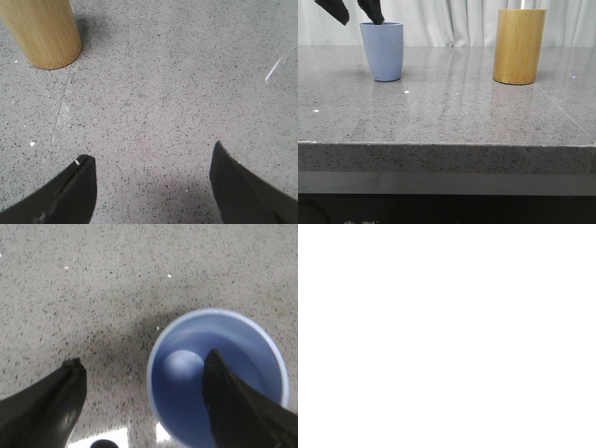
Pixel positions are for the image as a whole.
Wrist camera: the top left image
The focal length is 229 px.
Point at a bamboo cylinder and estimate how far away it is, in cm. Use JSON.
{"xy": [42, 31], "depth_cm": 26.6}
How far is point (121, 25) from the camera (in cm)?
37.5
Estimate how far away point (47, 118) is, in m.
0.287
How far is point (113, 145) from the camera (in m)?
0.272
